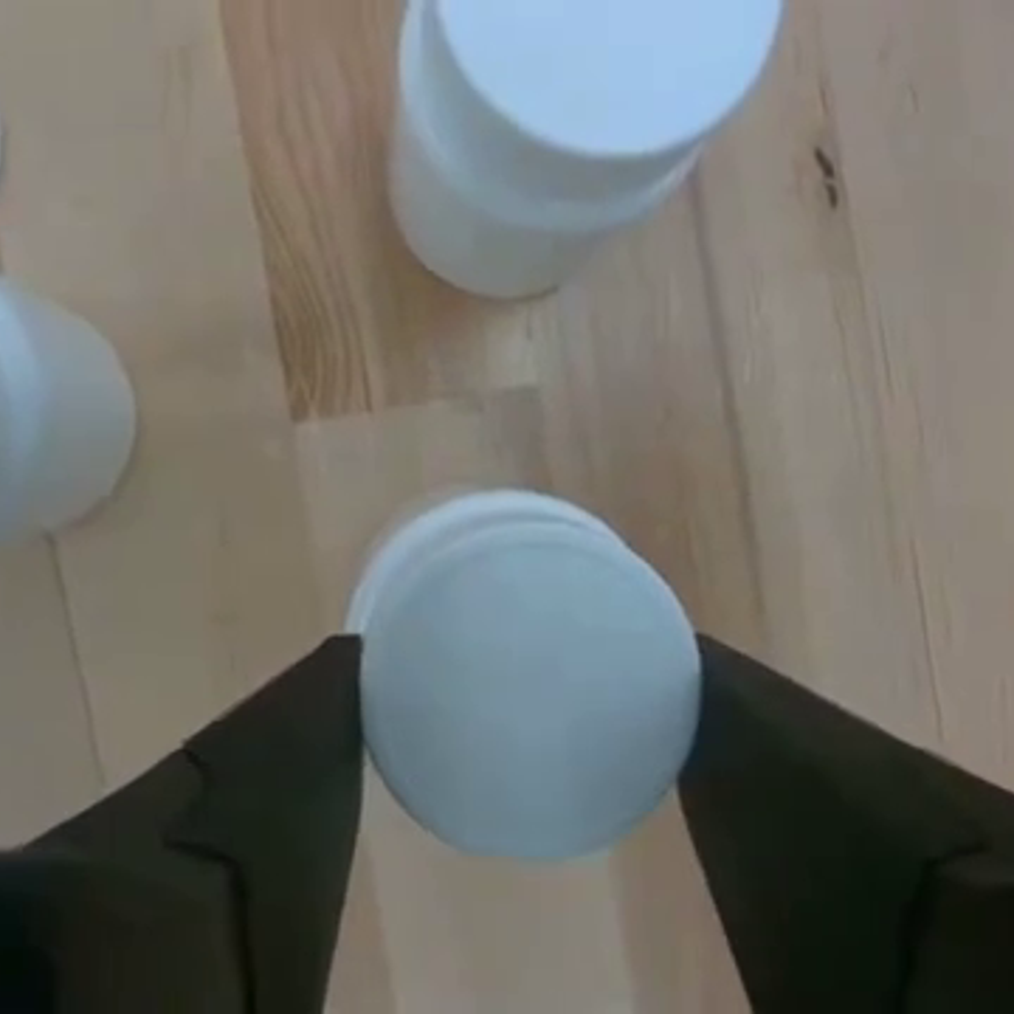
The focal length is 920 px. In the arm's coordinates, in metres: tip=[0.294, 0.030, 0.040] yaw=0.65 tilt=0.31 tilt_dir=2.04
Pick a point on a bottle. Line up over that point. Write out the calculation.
Bottle: at (530, 671)
Where the gripper would land: (516, 672)
Error right in the picture ≈ 0.000 m
Error up in the picture ≈ 0.003 m
Picture right, in the arm's axes = (cos(yaw), sin(yaw)) = (cos(0.65), sin(0.65)) = (0.796, 0.605)
Picture up, in the arm's axes = (-sin(yaw), cos(yaw)) = (-0.605, 0.796)
Move = error right · picture right + error up · picture up = 0.000 · (0.796, 0.605) + 0.003 · (-0.605, 0.796) = (-0.002, 0.002) m
Goal = tip + move = (0.294, 0.030) + (-0.002, 0.002) = (0.292, 0.032) m
Length of the move = √((-0.002)² + 0.002²) = 0.003 m
Lined up already (within 0.02 m)? 0.003 < 0.02, so yes
